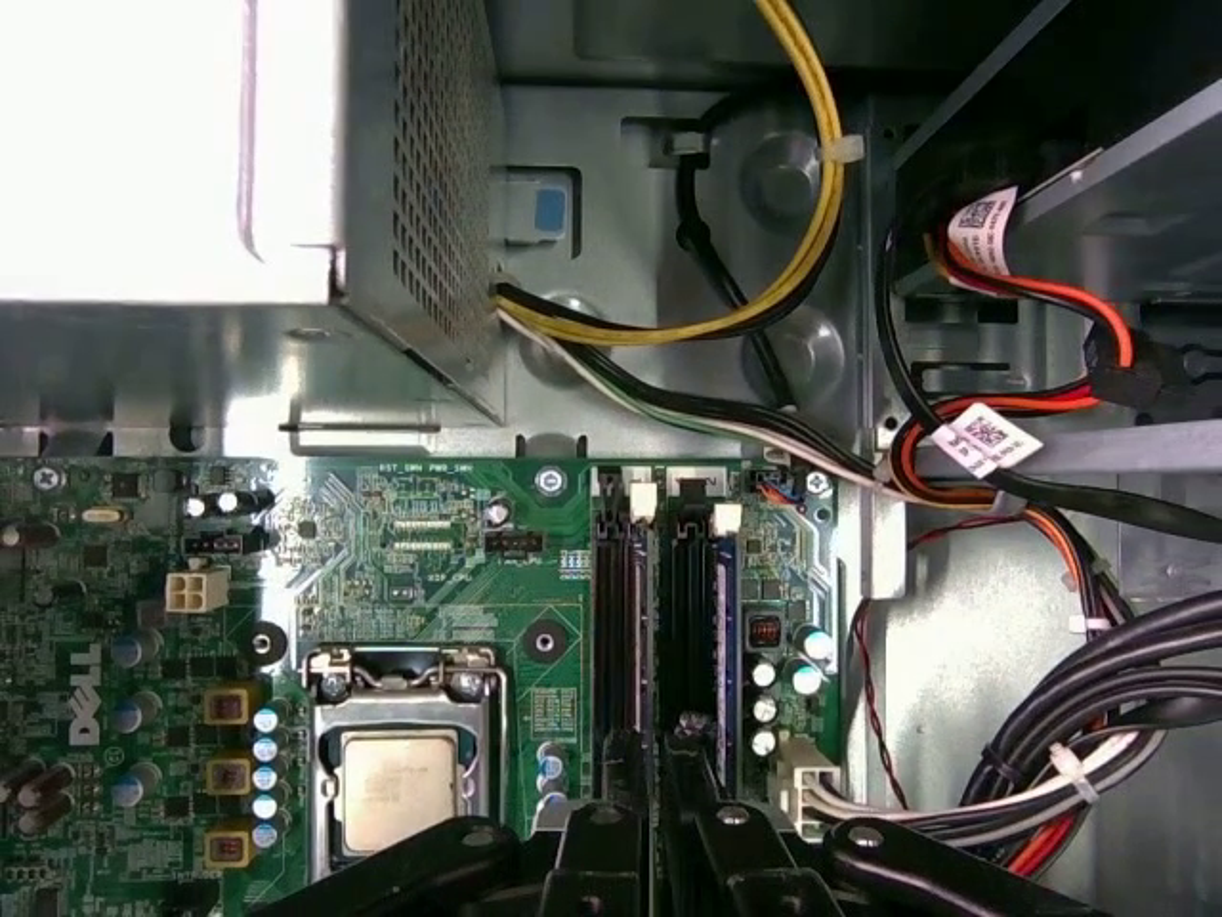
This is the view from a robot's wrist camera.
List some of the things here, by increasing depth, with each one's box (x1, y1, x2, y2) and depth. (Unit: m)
yellow cable: [496, 0, 844, 346]; 0.151 m
black cable bundle: [960, 592, 1222, 804]; 0.153 m
silver CPU processor: [302, 644, 508, 881]; 0.196 m
green motherboard: [0, 458, 840, 917]; 0.199 m
black cable bundle: [563, 344, 873, 476]; 0.202 m

